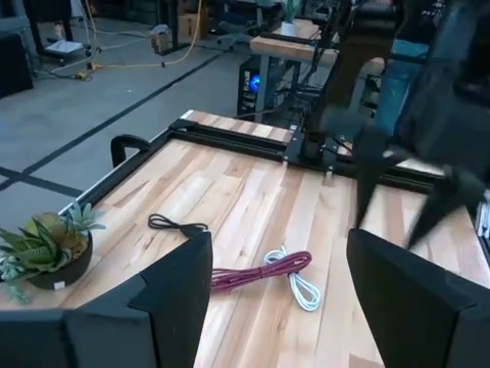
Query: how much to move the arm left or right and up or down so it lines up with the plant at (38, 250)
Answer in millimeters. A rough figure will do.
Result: 271 mm left, 156 mm down
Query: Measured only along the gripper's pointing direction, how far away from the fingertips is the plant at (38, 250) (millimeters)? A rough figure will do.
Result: 255 mm
